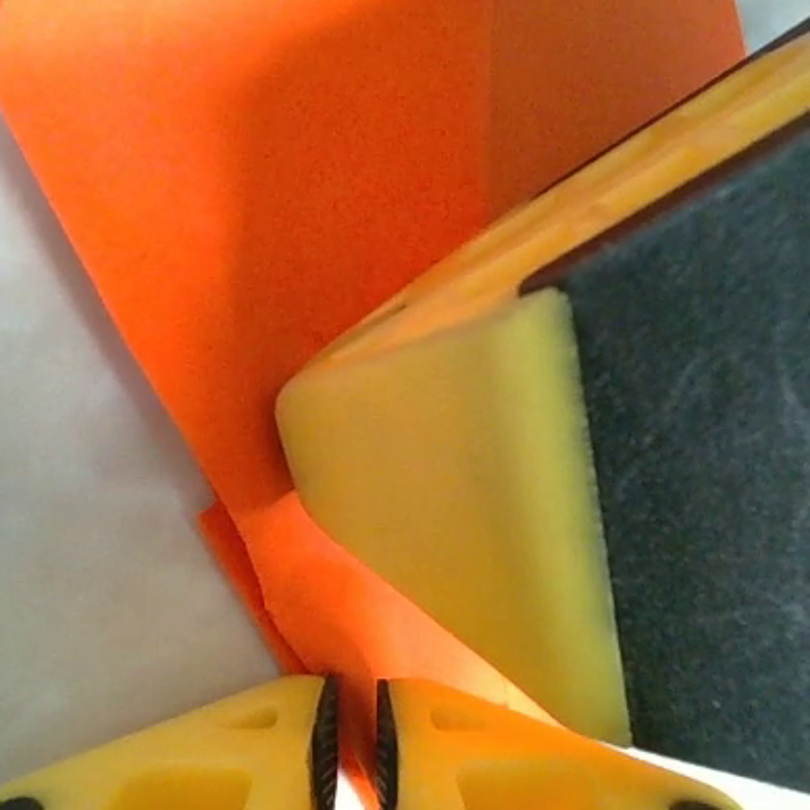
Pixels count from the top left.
Operator: Gripper-frame vertical error to the orange sheet seen at [269, 109]?
(A) down 0.064 metres (B) up 0.064 metres
Robot: B
Operator: How far forward until the jaws are level with the orange sheet seen at [269, 109] in m?
Robot: 0.018 metres.
Operator: Quick one: lateral offset from the jaws to the orange sheet seen at [269, 109] in m?
Robot: Left 0.009 metres.
